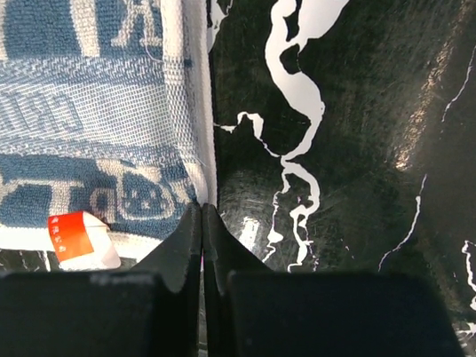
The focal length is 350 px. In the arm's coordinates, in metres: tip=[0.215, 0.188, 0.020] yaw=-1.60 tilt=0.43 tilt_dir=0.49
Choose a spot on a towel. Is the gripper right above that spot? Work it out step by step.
Towel: at (65, 78)
Going straight down, the gripper lands at: (208, 196)
Offset right in the image ~ -0.056 m
Offset up in the image ~ 0.054 m
Image right, in the arm's axes = (cos(yaw), sin(yaw)) = (cos(-1.60), sin(-1.60)) = (-0.029, -1.000)
Image up, in the arm's axes = (-sin(yaw), cos(yaw)) = (1.000, -0.029)
Move = offset right * image right + offset up * image up = -0.056 * (-0.029, -1.000) + 0.054 * (1.000, -0.029) = (0.056, 0.054) m
Target = tip + move = (0.215, 0.188) + (0.056, 0.054) = (0.271, 0.242) m
Distance to move = sqrt(0.056**2 + 0.054**2) = 0.078 m
Lined up (within 0.02 m)? 0.078 >= 0.02, so no
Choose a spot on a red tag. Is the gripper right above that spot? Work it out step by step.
Red tag: at (67, 230)
Going straight down, the gripper lands at: (208, 196)
Offset right in the image ~ -0.063 m
Offset up in the image ~ -0.015 m
Image right, in the arm's axes = (cos(yaw), sin(yaw)) = (cos(-1.60), sin(-1.60)) = (-0.029, -1.000)
Image up, in the arm's axes = (-sin(yaw), cos(yaw)) = (1.000, -0.029)
Move = offset right * image right + offset up * image up = -0.063 * (-0.029, -1.000) + (-0.015) * (1.000, -0.029) = (-0.013, 0.063) m
Target = tip + move = (0.215, 0.188) + (-0.013, 0.063) = (0.202, 0.251) m
Distance to move = sqrt((-0.013)**2 + 0.063**2) = 0.064 m
Lined up (within 0.02 m)? 0.064 >= 0.02, so no
